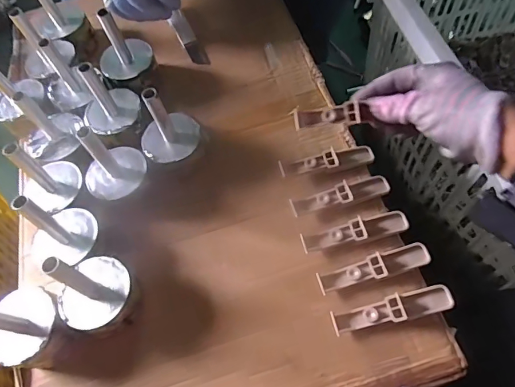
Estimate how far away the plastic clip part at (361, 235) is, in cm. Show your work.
Edge pixels: (301, 241), (408, 220)
Real span ≈ 10.1 cm
Apparent span = sqrt((408 - 301)^2 + (241 - 220)^2) = 109 px
Focal length ≈ 410 px
Distance = focal length * real span / apparent span = 410 * 10.1 / 109 = 38.0 cm
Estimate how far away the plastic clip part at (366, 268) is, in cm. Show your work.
Edge pixels: (318, 282), (428, 252)
Real span ≈ 10.1 cm
Apparent span = sqrt((428 - 318)^2 + (282 - 252)^2) = 114 px
Distance = focal length * real span / apparent span = 410 * 10.1 / 114 = 36.3 cm
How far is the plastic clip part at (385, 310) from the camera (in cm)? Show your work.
Edge pixels: (332, 322), (451, 295)
Real span ≈ 10.2 cm
Apparent span = sqrt((451 - 332)^2 + (322 - 295)^2) = 122 px
Distance = focal length * real span / apparent span = 410 * 10.2 / 122 = 34.3 cm
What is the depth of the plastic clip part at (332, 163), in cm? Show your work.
Edge pixels: (278, 165), (373, 153)
Real span ≈ 9.9 cm
Apparent span = sqrt((373 - 278)^2 + (165 - 153)^2) = 96 px
Distance = focal length * real span / apparent span = 410 * 9.9 / 96 = 42.3 cm
